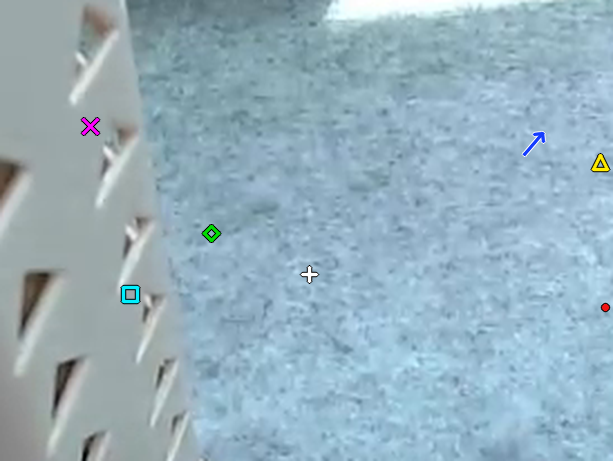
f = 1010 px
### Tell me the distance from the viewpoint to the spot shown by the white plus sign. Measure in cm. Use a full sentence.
Along the camera's viewing axis, the spot shown by the white plus sign is 26.4 centimeters out.

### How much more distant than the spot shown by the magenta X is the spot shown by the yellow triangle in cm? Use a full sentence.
Taking the spot shown by the magenta X as the reference, the spot shown by the yellow triangle is farther away by 17.2 centimeters.

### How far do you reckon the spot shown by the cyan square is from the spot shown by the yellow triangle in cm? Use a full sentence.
As the crow flies, the spot shown by the cyan square to the spot shown by the yellow triangle is 18.9 centimeters.

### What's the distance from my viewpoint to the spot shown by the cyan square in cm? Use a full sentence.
The camera sees the spot shown by the cyan square at a depth of 14.3 centimeters.

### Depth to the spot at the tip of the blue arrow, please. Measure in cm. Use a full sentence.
The camera's distance to the spot at the tip of the blue arrow comes out to 30.3 centimeters.

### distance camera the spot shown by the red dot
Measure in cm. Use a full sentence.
The spot shown by the red dot has a depth from the camera of 25.3 centimeters.

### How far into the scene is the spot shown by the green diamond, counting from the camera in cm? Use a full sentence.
Relative to the camera, the spot shown by the green diamond sits at a depth of 27.6 centimeters.

